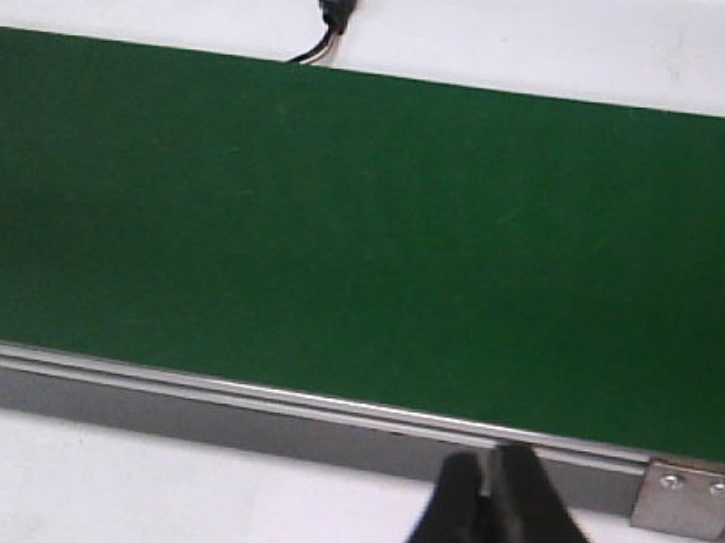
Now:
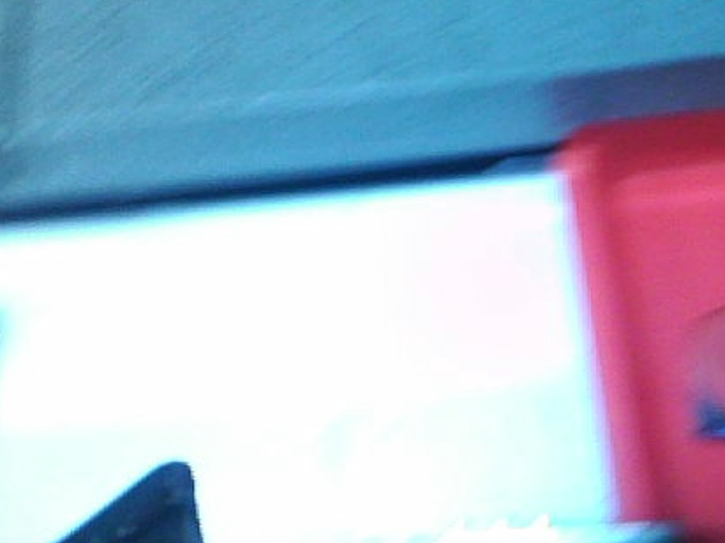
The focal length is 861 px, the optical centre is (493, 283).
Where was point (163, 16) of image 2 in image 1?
out of view
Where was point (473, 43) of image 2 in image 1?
out of view
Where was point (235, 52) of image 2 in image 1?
out of view
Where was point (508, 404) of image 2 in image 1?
out of view
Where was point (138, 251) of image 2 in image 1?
out of view
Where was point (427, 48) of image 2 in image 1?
out of view
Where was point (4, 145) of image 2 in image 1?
out of view
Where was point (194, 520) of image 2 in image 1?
on the gripper
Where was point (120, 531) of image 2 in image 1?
on the gripper
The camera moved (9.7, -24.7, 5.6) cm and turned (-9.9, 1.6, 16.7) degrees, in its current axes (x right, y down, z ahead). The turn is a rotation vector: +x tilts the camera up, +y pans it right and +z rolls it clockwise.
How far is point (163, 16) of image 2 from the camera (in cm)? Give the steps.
Match in image 1: out of view, so can't triangulate
Estimated depth ~ 34.0 cm
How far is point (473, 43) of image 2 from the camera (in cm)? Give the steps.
Match in image 1: out of view, so can't triangulate
Estimated depth ~ 31.5 cm
